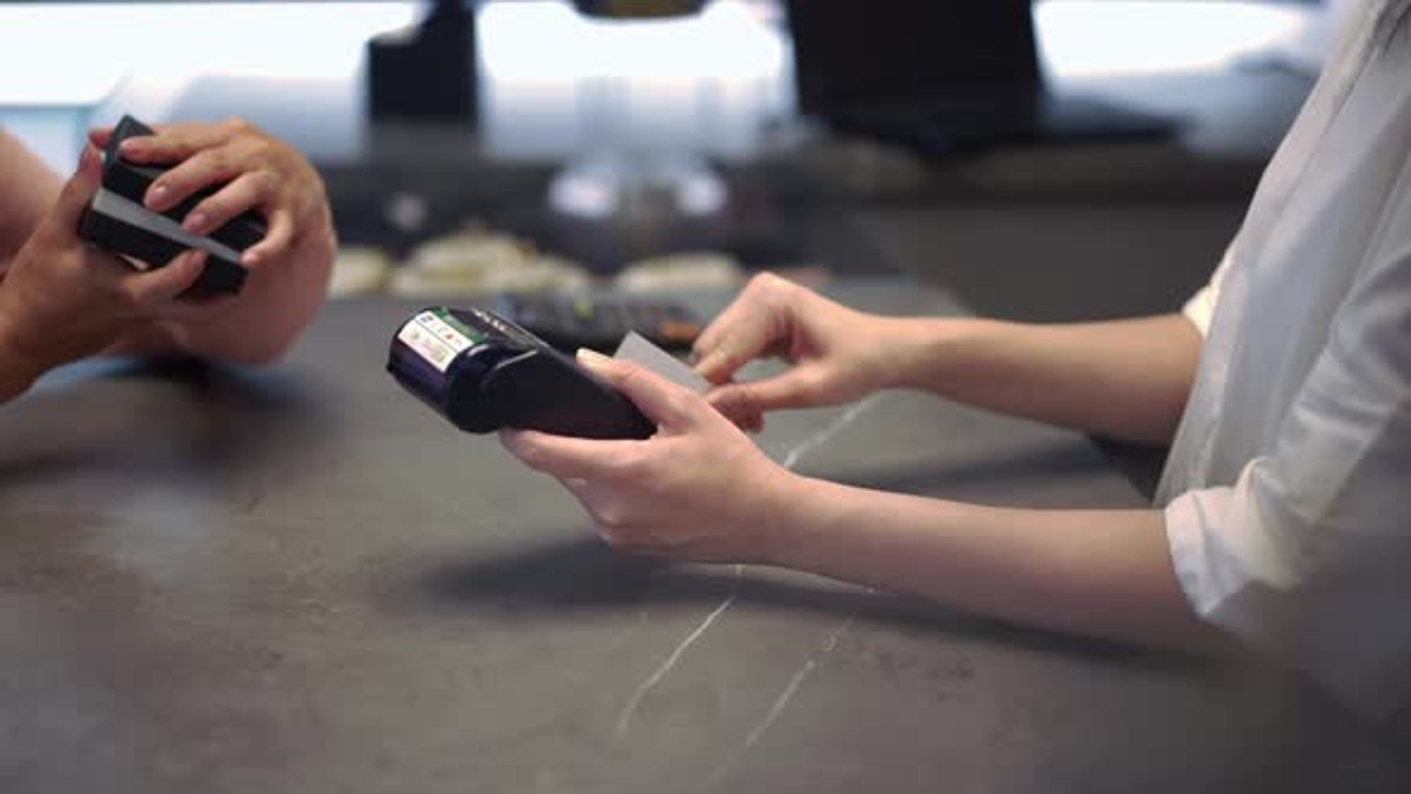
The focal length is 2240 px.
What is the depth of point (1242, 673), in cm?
113.7
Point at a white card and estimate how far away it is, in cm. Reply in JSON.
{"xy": [658, 362], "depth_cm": 123.8}
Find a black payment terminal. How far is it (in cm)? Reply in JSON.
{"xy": [505, 379], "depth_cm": 111.1}
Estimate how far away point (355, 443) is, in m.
1.40
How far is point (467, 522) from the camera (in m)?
1.28
